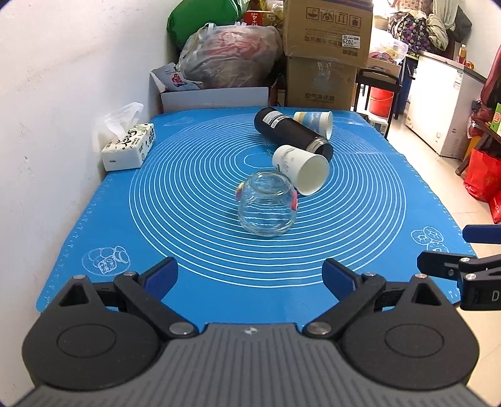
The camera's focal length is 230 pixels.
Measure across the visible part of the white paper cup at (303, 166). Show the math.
Actual size ≈ 9.5 cm
Opposite edges: (282, 145), (322, 185)
Size in the image = √((322 − 282)² + (185 − 145)²) = 57 px
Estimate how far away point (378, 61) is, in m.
0.662
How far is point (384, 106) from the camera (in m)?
1.969
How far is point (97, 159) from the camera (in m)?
0.411
